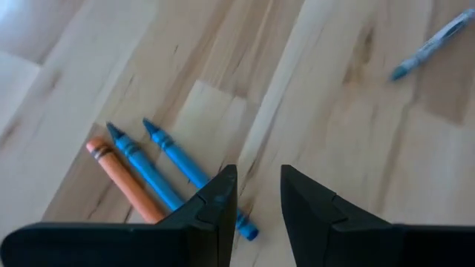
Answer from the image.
How far from the tips of my gripper is the orange crayon @ <122, 178>?
(1) 2 inches
(2) 3 inches
2
